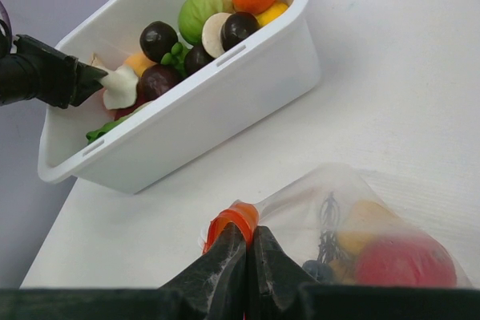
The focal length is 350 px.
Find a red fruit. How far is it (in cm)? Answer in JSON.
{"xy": [401, 261], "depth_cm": 32.5}
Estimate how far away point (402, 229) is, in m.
0.351
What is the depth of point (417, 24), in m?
0.452
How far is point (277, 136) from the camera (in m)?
0.487
